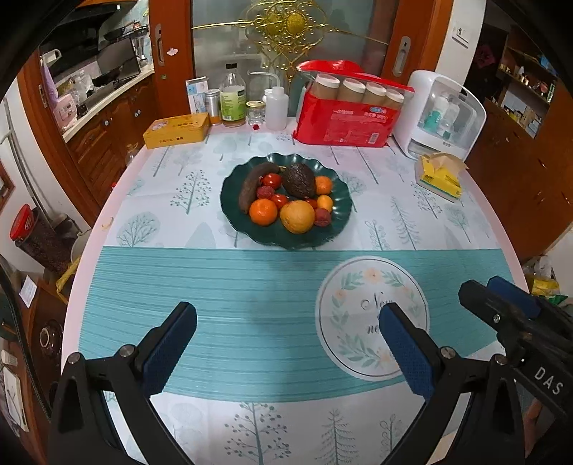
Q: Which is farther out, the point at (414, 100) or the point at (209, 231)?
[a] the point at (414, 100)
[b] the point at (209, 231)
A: [a] the point at (414, 100)
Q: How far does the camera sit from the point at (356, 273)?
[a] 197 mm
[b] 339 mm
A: [b] 339 mm
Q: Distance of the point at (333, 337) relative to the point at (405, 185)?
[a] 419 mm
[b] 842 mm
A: [a] 419 mm
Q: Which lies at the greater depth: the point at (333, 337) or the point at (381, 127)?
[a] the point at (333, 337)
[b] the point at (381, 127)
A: [b] the point at (381, 127)
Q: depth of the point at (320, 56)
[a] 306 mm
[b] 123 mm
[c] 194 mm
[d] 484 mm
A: [d] 484 mm
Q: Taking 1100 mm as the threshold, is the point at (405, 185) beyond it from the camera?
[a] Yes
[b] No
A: [b] No
